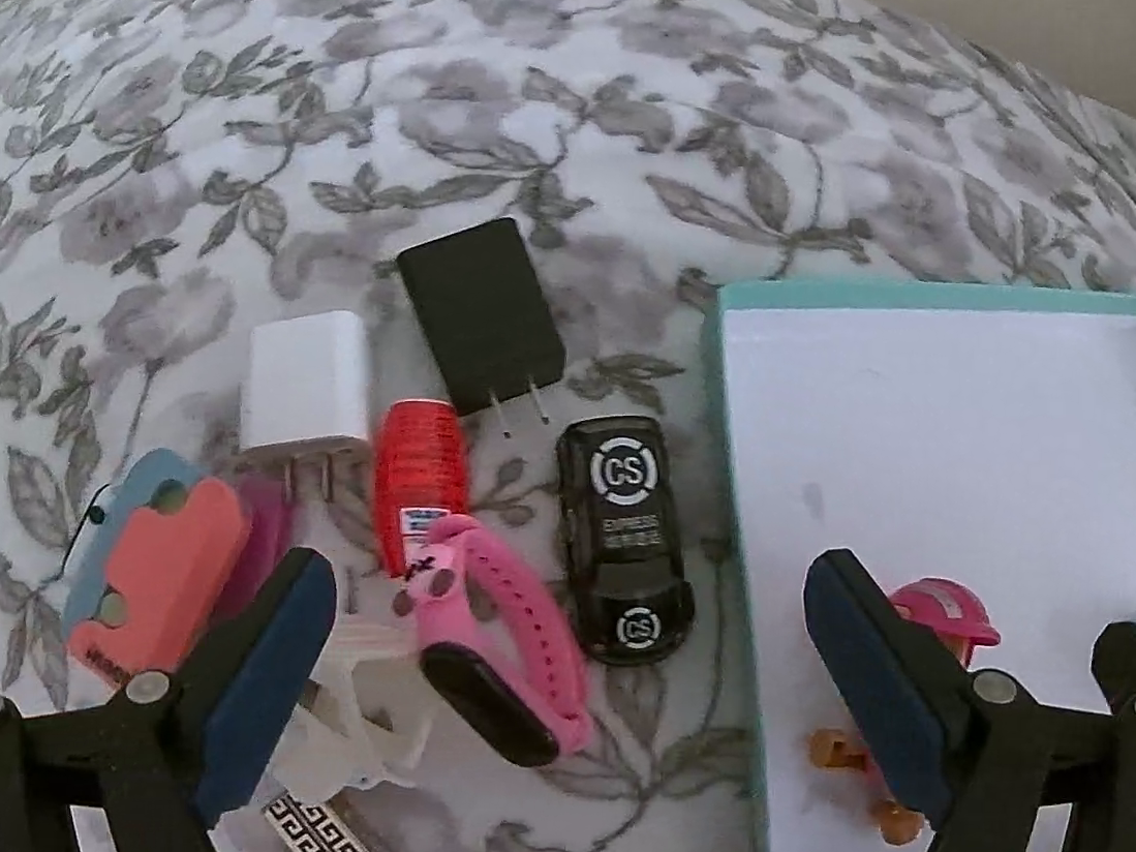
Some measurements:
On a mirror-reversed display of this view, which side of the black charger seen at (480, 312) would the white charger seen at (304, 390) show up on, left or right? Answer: Right.
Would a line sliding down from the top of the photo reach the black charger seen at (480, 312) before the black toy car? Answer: Yes.
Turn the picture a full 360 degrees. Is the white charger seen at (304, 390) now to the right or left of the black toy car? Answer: Left.
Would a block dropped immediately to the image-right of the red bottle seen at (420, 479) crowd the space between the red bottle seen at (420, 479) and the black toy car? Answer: Yes.
